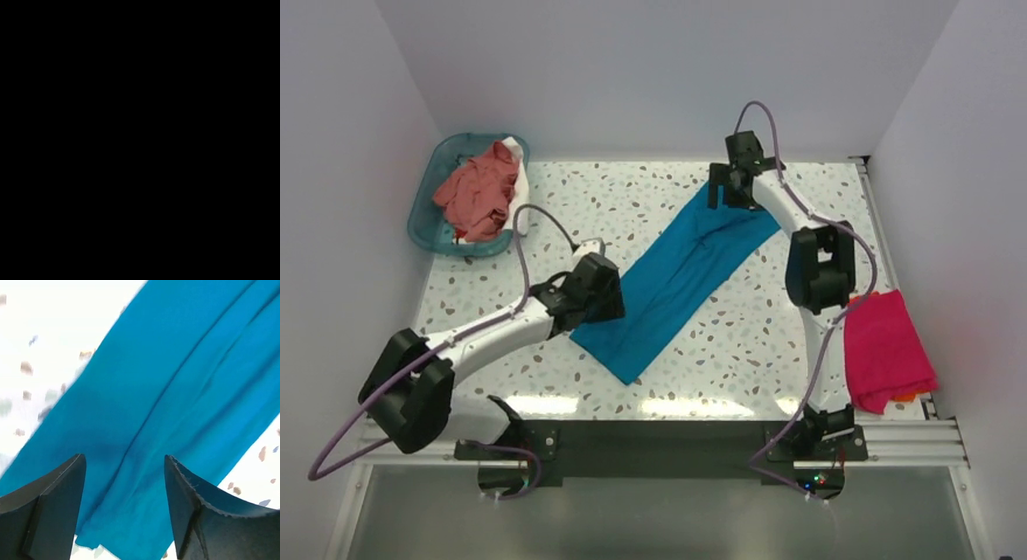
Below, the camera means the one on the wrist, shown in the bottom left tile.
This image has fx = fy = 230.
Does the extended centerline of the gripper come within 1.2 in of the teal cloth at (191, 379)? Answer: no
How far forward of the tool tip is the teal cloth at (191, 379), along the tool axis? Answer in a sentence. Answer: In the gripper's forward direction, the gap from the tips to the teal cloth at (191, 379) measures 9.3 cm.
